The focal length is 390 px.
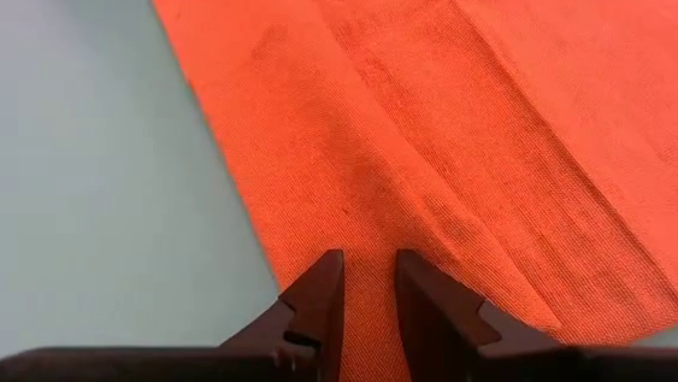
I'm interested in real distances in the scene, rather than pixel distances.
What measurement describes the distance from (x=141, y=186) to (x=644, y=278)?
0.149 metres

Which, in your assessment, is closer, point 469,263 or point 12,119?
point 469,263

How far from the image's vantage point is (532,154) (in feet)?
0.369

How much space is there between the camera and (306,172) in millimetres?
122

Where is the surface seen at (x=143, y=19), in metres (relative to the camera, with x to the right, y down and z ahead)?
(-0.079, -0.069, 0.157)

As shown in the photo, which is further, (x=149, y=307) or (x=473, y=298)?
(x=149, y=307)

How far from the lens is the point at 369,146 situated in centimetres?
11.8

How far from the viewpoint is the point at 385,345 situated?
0.105m

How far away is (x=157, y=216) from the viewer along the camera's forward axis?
0.126 m

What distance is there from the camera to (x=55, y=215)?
129 millimetres

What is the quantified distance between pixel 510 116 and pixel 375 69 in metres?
0.044

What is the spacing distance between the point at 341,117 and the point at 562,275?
0.250 feet

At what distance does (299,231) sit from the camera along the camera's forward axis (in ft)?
0.385

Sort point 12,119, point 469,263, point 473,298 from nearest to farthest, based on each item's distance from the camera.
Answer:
point 473,298
point 469,263
point 12,119

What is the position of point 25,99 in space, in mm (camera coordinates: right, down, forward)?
(-121, -35, 147)

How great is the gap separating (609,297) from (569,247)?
0.015 meters

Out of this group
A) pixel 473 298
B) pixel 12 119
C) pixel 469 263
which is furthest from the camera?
pixel 12 119

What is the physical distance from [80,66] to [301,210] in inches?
4.34

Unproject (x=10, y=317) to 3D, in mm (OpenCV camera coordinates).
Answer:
(-103, 40, 118)

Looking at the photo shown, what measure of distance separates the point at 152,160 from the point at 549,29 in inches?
5.29

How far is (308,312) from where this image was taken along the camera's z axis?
6.9 cm

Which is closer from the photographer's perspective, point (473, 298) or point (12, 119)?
point (473, 298)

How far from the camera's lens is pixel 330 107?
0.125 m
